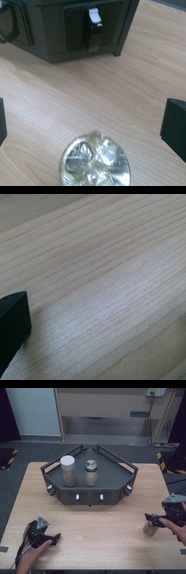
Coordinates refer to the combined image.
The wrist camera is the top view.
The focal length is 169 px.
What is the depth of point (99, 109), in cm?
26.5
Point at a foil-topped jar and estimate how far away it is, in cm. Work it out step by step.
Position in the image: (95, 163)
Edges: (61, 158), (126, 158)
Size in the image = 126 - 61 = 65 px
Real size ≈ 5.0 cm
Distance from the camera = focal length * real size / size in the image = 169 * 5.0 / 65 = 13.0 cm
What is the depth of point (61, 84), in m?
0.29
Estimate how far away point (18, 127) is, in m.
0.25
